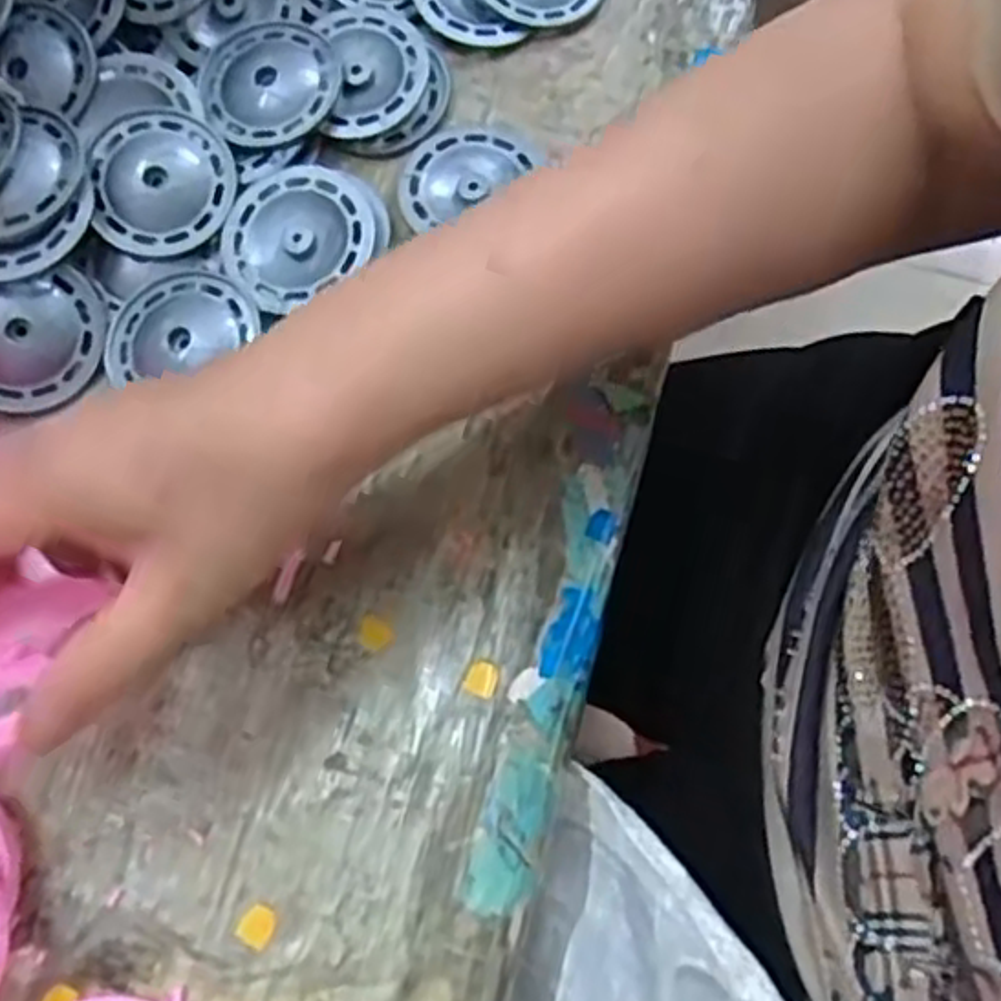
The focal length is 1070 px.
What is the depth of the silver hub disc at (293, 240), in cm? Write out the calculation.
Opposite edges: (228, 276), (367, 186)
Actual size ≈ 6.1 cm
Apparent size = √((367 − 228)² + (276 − 186)²) = 166 px
Distance = focal length × actual size / apparent size = 1070 × 6.1 / 166 = 39.3 cm
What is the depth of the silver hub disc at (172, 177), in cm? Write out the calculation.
Opposite edges: (163, 111), (163, 259)
Actual size ≈ 5.5 cm
Apparent size = 259 − 111 = 148 px
Distance = focal length × actual size / apparent size = 1070 × 5.5 / 148 = 39.8 cm
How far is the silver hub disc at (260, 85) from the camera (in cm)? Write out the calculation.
Opposite edges: (198, 82), (341, 82)
Actual size ≈ 5.6 cm
Apparent size = 341 − 198 = 143 px
Distance = focal length × actual size / apparent size = 1070 × 5.6 / 143 = 41.9 cm
